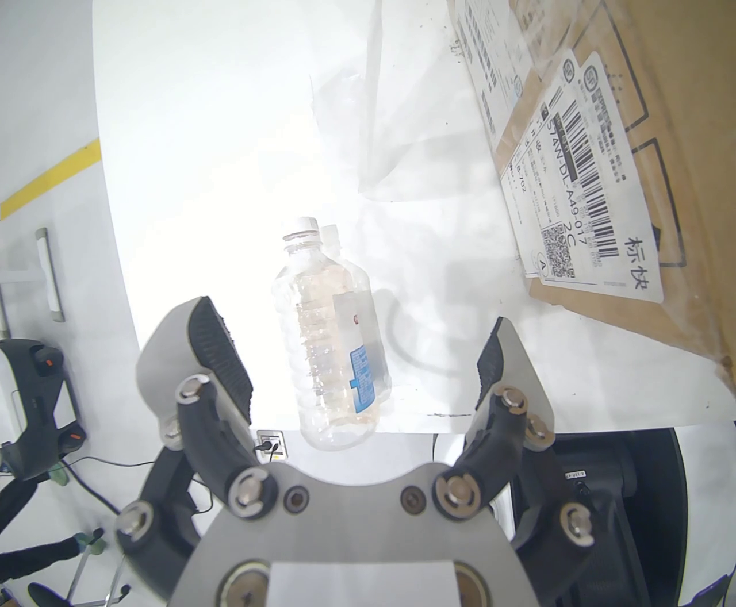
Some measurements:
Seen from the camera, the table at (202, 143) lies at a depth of 0.28 m.
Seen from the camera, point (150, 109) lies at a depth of 0.30 m.
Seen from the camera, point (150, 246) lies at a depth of 0.32 m.
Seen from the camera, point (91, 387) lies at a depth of 1.32 m.
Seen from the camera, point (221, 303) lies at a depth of 0.30 m.
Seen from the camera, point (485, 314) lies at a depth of 0.23 m.
